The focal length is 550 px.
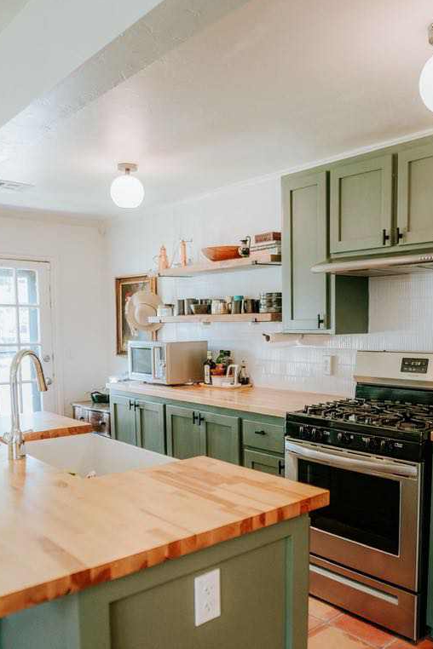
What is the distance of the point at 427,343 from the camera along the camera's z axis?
3.05 m

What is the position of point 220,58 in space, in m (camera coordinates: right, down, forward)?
(0.02, -1.04, 2.31)

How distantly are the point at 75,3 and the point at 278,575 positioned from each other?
177 cm

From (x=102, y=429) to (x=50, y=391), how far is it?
0.86 meters

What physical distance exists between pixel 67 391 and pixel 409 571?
4.02 meters

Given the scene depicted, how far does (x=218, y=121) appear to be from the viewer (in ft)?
9.84

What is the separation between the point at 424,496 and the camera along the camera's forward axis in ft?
7.54

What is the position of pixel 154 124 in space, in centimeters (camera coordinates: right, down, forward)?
(-31, -103, 305)

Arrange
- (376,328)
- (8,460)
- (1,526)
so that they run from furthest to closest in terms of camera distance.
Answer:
(376,328), (8,460), (1,526)

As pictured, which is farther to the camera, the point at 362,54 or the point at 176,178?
the point at 176,178

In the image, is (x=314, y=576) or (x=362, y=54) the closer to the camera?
(x=362, y=54)

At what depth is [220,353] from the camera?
14.5 ft

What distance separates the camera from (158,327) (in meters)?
4.98

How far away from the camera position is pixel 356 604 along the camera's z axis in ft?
8.29

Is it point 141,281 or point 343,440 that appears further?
point 141,281

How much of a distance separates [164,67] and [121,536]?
6.28 feet

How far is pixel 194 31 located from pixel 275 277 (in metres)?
2.59

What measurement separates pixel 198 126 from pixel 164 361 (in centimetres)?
179

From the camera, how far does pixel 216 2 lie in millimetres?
1437

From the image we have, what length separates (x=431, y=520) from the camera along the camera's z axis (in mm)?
2292

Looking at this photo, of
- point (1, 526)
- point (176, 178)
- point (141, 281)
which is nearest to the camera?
point (1, 526)

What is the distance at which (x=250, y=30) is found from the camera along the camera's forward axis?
82.7 inches

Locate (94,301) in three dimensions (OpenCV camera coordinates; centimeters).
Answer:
(-123, -22, 576)
